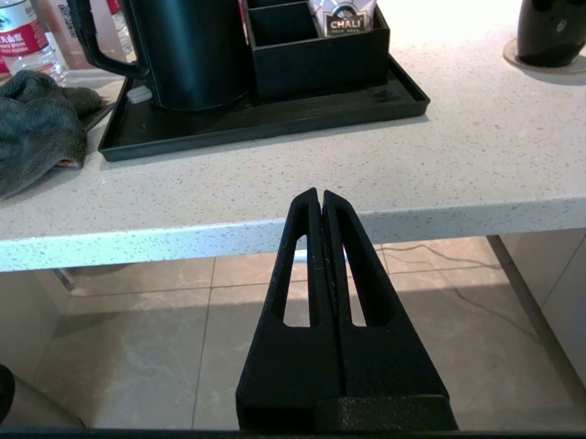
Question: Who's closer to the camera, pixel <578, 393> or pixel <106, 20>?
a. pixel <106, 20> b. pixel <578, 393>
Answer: a.

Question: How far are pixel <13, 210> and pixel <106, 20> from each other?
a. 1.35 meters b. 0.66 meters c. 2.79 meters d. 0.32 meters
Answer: d.

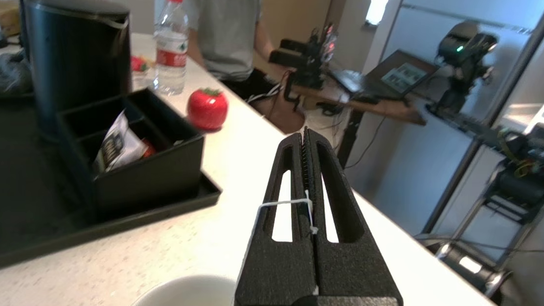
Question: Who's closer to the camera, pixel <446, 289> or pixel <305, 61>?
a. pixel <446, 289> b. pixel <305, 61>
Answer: a.

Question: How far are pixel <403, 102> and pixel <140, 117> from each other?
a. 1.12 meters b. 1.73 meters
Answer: a.

